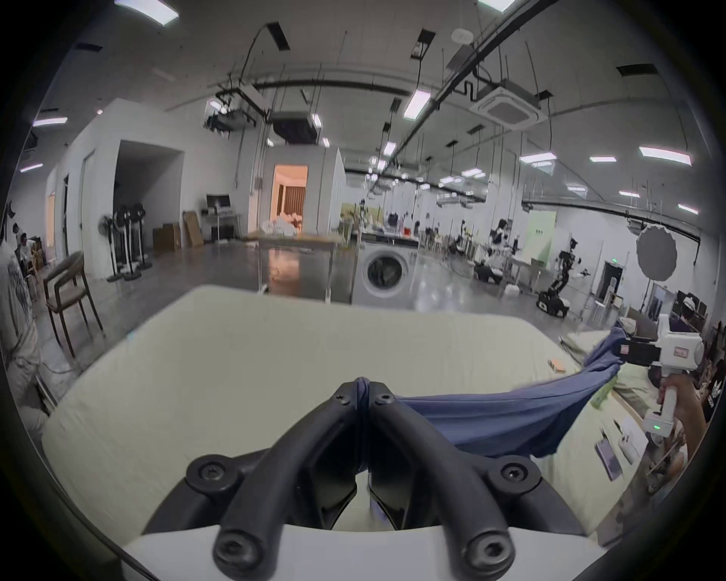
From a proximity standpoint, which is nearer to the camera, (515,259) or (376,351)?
(376,351)

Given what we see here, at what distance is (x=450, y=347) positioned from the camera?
30.55 inches

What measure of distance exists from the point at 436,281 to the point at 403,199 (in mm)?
4850

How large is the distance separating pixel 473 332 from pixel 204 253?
15.957 feet

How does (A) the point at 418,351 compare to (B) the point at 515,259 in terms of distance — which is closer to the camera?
(A) the point at 418,351

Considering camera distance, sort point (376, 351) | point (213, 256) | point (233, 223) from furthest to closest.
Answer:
point (233, 223), point (213, 256), point (376, 351)

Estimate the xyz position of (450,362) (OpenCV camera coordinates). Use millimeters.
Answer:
(305, 252, 685)

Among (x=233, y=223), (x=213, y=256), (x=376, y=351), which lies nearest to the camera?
(x=376, y=351)

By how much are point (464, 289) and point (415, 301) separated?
60.76 inches

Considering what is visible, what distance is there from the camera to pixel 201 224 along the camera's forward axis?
14.373 feet

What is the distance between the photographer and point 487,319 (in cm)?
107.9

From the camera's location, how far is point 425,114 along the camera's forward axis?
361.8cm

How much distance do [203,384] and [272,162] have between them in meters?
7.220

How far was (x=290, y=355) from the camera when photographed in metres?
0.618

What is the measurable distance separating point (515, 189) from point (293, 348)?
8013 mm

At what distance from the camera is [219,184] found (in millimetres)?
4687

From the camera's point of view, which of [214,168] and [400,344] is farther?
[214,168]

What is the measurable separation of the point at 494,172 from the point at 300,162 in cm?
640.0

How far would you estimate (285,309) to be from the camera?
2.900 ft

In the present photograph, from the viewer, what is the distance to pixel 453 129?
6.343 meters

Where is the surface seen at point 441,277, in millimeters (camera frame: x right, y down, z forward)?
(1685, -304, 4426)

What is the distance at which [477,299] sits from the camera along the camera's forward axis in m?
3.311

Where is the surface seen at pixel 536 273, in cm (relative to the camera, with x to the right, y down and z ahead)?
(443.8, -45.8, 432.3)
